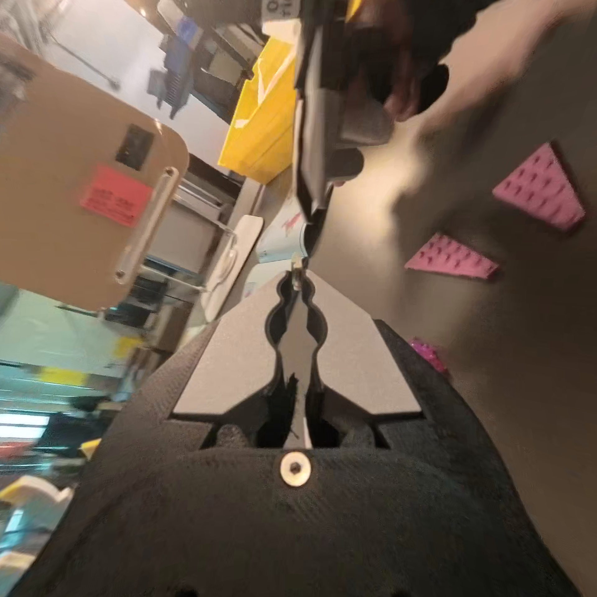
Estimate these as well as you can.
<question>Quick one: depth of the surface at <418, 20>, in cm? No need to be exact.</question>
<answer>around 16 cm</answer>
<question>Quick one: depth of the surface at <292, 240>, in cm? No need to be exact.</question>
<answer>around 31 cm</answer>
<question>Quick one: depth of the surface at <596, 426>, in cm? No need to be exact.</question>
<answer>around 9 cm</answer>
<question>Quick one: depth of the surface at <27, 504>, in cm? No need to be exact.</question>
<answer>around 11 cm</answer>
